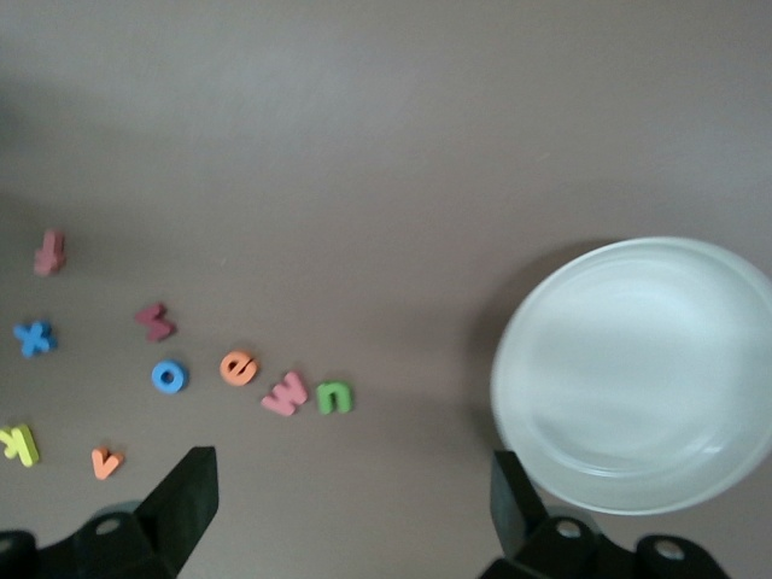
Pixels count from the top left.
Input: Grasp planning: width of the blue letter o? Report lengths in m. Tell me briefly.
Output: Probably around 0.025 m.
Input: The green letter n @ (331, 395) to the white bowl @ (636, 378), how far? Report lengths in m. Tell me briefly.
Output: Somewhere around 0.224 m.
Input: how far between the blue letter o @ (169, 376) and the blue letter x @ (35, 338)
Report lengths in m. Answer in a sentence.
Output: I get 0.107 m.
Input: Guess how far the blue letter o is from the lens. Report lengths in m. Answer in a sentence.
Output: The blue letter o sits about 0.366 m away.
